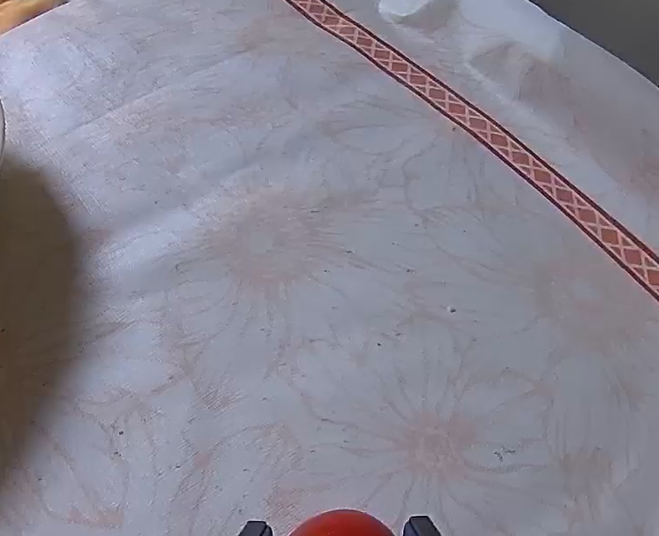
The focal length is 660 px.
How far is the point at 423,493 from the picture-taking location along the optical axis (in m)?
0.176

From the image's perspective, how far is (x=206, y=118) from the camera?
26.7 cm

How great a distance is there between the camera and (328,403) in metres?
0.191

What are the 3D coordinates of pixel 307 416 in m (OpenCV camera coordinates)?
(-0.007, 0.043, 0.189)

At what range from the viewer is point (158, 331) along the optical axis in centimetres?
20.2

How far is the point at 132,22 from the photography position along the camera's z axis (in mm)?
314

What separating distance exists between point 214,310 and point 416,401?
70 millimetres

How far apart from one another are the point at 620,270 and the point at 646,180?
0.041 metres

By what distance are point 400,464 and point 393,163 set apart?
0.124 m

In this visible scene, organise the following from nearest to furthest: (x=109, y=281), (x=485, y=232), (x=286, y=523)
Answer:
(x=286, y=523) < (x=109, y=281) < (x=485, y=232)

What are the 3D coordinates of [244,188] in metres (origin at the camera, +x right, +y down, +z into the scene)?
(-0.031, -0.030, 0.243)

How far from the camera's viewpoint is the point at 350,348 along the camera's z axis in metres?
0.204

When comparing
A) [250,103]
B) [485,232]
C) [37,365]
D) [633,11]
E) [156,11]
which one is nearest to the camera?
[37,365]

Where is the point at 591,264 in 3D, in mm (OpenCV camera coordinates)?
(98, -4, 235)

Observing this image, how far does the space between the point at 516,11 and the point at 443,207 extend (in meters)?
0.106

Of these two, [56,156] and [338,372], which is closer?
[338,372]

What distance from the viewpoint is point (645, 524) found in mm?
172

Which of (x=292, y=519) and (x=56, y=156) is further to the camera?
(x=56, y=156)

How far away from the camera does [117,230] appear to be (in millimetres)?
227

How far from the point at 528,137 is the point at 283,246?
0.124 meters

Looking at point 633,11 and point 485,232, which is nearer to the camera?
point 485,232

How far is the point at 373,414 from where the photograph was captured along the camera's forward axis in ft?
0.624

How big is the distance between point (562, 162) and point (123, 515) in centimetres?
21.8
